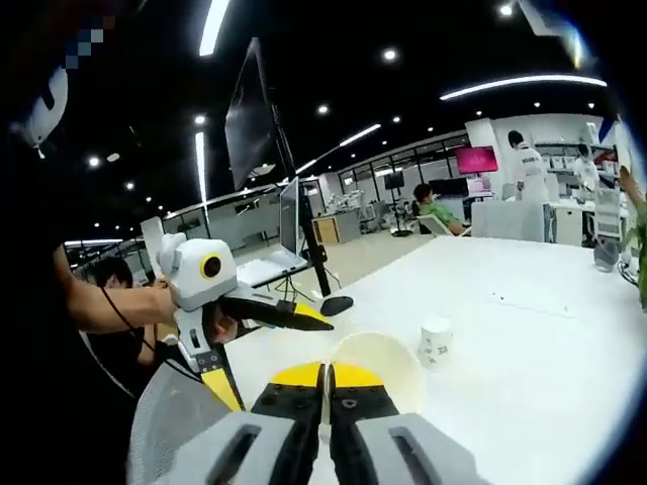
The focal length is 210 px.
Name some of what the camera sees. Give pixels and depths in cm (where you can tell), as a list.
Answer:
- lone small cup [436,343]: 28.8 cm
- worktop [546,354]

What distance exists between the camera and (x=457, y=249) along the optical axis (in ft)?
2.81

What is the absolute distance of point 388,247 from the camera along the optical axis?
3832 millimetres

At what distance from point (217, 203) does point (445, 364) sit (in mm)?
6037

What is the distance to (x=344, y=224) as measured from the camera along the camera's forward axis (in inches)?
196.04

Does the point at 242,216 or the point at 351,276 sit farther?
the point at 242,216

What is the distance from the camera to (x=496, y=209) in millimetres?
831

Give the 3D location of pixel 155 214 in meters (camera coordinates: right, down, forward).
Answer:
(-4.878, -1.314, 4.648)

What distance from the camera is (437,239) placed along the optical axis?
3.520 ft

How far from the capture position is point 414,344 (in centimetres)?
38.7

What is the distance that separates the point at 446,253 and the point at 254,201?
213.06 inches

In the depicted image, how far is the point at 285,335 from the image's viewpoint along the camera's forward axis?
54.4cm

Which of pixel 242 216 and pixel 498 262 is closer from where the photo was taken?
pixel 498 262

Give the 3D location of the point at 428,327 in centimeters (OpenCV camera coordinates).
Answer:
(16.9, 11.0, 30.4)

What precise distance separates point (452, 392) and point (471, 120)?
18.292ft

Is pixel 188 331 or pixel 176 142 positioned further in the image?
pixel 176 142

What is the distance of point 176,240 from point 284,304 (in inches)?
5.74

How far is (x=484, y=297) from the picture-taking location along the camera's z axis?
1.457ft
